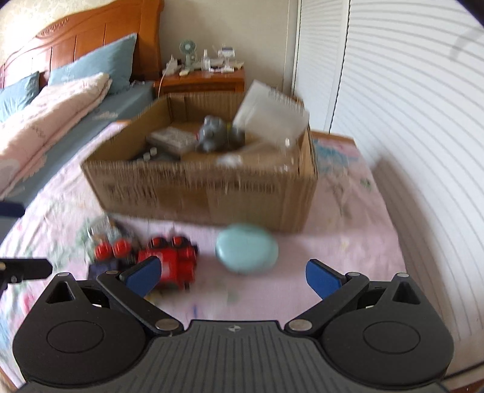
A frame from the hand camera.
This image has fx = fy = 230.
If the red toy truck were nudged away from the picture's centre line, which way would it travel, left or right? left
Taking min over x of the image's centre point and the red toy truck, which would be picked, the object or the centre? the object
